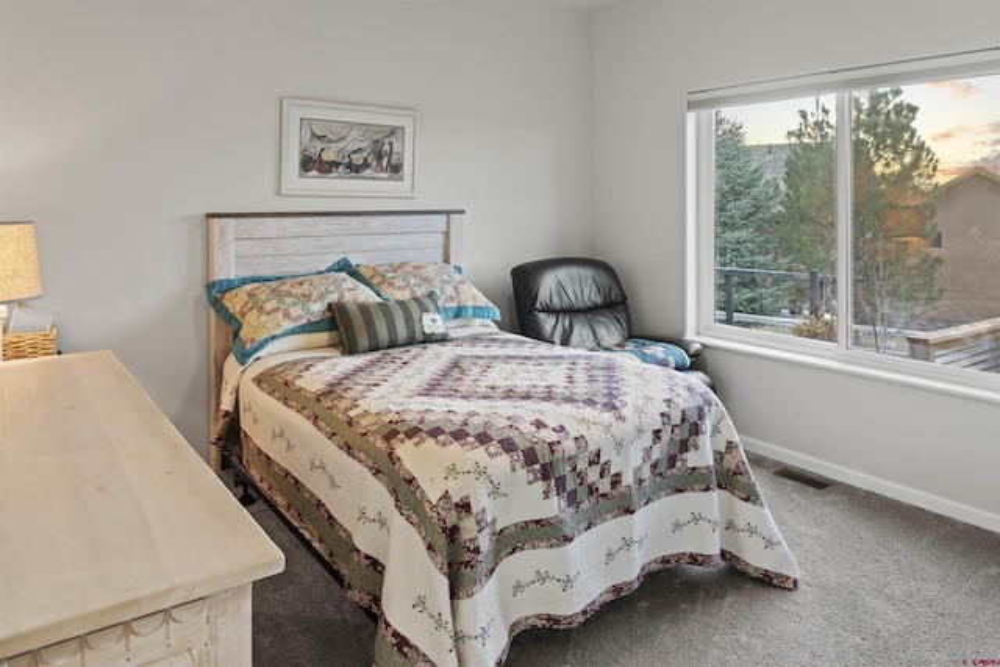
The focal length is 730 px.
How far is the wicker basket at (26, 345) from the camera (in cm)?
279.7
